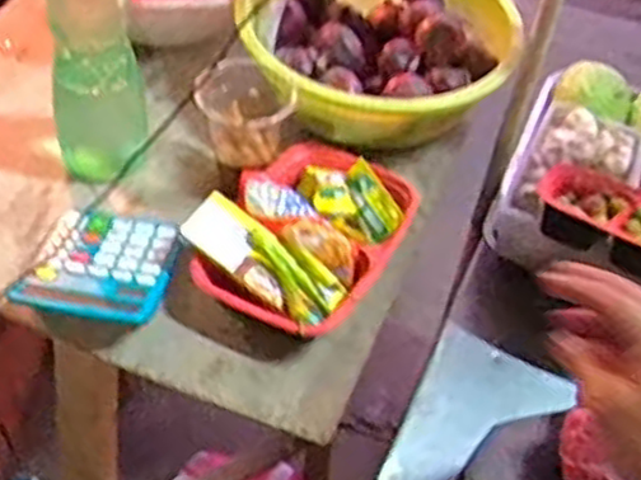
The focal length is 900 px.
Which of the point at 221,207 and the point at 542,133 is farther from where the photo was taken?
the point at 542,133

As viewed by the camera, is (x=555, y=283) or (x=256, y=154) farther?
(x=256, y=154)

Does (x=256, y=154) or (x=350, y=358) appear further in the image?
(x=256, y=154)

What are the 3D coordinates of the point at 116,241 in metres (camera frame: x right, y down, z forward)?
(-0.183, 0.002, 0.801)

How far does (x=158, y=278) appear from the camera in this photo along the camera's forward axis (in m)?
0.77

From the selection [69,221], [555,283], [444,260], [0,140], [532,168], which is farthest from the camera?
[444,260]

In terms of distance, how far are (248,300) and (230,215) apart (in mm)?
87

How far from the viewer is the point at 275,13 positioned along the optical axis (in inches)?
36.73

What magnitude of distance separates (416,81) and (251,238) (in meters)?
0.23

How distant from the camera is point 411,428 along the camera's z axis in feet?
2.90

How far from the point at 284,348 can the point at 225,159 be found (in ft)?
0.68

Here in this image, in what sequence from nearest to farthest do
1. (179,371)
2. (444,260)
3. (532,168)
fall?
(179,371) < (532,168) < (444,260)

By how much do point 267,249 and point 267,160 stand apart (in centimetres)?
11.2

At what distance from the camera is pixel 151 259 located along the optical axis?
794mm

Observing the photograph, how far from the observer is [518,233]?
0.94 meters

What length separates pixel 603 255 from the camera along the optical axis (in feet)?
2.84

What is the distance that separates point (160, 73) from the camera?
3.314 feet

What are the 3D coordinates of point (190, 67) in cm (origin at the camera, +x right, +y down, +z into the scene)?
(-14.7, -19.4, 100.6)

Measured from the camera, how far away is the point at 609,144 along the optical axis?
42.70 inches

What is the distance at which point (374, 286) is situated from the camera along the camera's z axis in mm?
782

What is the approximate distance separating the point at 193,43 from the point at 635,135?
55.2 cm

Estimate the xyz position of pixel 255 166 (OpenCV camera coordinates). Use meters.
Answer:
(-0.062, -0.069, 0.841)

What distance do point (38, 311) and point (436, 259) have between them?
114.5cm
